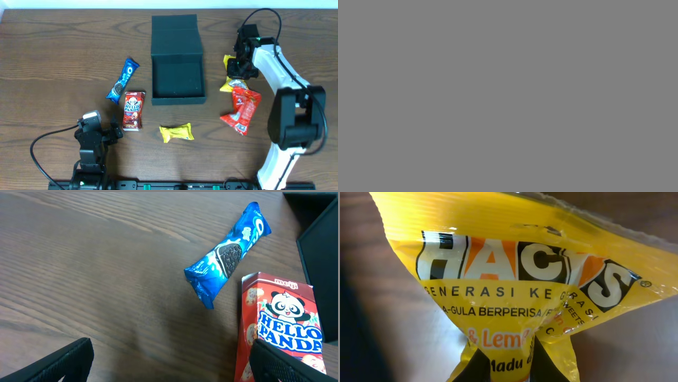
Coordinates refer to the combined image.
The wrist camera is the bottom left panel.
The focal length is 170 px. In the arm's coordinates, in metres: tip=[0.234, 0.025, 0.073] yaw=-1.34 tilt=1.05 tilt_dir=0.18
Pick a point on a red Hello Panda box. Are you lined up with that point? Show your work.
Red Hello Panda box: pixel (279, 329)
Spot straight below the gripper: (160, 370)
Gap right in the image: about 0.103 m
Gap up in the image: about 0.029 m
Image right, in the arm's axes = (cos(yaw), sin(yaw)) = (cos(-1.34), sin(-1.34)) = (0.229, -0.973)
Image up, in the arm's axes = (-sin(yaw), cos(yaw)) = (0.973, 0.229)
Move = gap right * image right + gap up * image up = 0.103 * (0.229, -0.973) + 0.029 * (0.973, 0.229) = (0.052, -0.094) m
Target = tip + move = (0.234, 0.025) + (0.052, -0.094) = (0.286, -0.069) m
Distance to move = sqrt(0.052^2 + (-0.094)^2) = 0.107 m
Lined up (within 0.02 m)? 0.107 >= 0.02, so no
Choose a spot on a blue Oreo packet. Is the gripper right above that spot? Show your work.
Blue Oreo packet: pixel (227, 252)
Spot straight below the gripper: (160, 370)
Gap right in the image: about 0.071 m
Gap up in the image: about 0.121 m
Image right, in the arm's axes = (cos(yaw), sin(yaw)) = (cos(-1.34), sin(-1.34)) = (0.229, -0.973)
Image up, in the arm's axes = (-sin(yaw), cos(yaw)) = (0.973, 0.229)
Move = gap right * image right + gap up * image up = 0.071 * (0.229, -0.973) + 0.121 * (0.973, 0.229) = (0.134, -0.041) m
Target = tip + move = (0.234, 0.025) + (0.134, -0.041) = (0.368, -0.016) m
Distance to move = sqrt(0.134^2 + (-0.041)^2) = 0.140 m
Lined up (within 0.02 m)? 0.140 >= 0.02, so no
